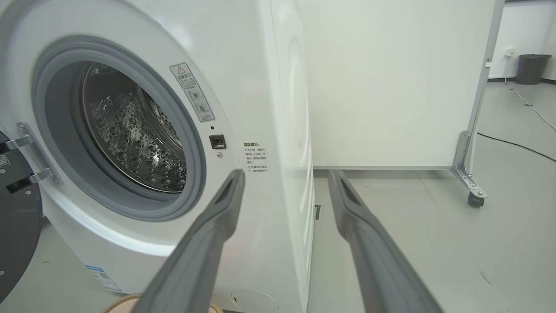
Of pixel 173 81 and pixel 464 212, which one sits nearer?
pixel 173 81

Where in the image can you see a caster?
(475, 198)

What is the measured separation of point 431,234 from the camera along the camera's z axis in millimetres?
697

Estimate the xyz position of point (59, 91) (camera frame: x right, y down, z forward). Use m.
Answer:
(-0.383, -0.142, 0.370)

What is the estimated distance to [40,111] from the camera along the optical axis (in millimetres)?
372

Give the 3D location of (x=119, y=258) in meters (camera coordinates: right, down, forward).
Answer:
(-0.378, 0.217, 0.516)

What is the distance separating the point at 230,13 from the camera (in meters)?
0.230

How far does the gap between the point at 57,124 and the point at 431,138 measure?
1.180 m

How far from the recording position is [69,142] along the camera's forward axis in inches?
17.10

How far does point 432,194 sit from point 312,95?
0.660 meters

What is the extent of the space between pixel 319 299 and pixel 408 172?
2.640ft

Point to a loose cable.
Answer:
[514, 144]

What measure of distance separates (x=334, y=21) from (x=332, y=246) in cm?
79.7

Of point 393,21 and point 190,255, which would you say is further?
point 393,21

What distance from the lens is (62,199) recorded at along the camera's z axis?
478 mm

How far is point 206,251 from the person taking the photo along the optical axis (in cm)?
6.8

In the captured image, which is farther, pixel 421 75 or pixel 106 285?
pixel 421 75

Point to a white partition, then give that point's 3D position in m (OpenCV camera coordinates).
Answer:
(382, 87), at (0.430, -0.330, 0.823)

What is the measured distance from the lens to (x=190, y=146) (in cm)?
33.4

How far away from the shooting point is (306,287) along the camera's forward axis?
0.497 m

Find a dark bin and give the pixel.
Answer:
[528,69]
